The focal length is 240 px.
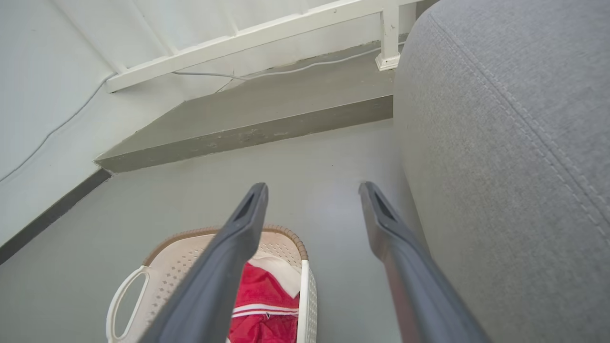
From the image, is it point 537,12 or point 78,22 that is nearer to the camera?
point 537,12

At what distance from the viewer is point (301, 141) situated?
0.645m

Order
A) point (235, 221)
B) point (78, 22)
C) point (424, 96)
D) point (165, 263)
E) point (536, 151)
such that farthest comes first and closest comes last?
point (78, 22) → point (165, 263) → point (424, 96) → point (536, 151) → point (235, 221)

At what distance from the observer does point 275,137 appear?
672 mm

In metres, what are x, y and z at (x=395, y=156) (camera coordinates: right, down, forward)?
(0.206, -0.034, 0.527)

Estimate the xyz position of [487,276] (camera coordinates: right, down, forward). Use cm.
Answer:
(12.8, 7.4, 15.9)

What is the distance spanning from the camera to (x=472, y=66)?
0.190 metres

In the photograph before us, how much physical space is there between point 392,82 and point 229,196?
1.671 ft

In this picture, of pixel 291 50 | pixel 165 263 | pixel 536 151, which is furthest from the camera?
pixel 291 50

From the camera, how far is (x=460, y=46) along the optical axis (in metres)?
0.209

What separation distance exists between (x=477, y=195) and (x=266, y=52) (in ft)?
2.724

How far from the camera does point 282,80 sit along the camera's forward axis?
758mm

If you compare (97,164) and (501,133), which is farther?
(97,164)

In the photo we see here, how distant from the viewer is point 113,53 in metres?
0.644

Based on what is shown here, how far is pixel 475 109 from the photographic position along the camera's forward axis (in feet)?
0.577

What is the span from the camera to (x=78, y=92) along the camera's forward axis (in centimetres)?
65.0

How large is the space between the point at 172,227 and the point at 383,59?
71.1 centimetres

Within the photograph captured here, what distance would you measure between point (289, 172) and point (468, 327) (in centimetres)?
54.0

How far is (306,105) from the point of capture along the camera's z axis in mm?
626

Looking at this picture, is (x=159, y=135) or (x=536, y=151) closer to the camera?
(x=536, y=151)

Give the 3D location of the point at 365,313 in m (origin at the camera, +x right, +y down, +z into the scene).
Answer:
(0.093, 0.219, 0.352)

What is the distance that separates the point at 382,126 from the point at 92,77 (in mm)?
850

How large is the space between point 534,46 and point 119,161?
99.7 centimetres
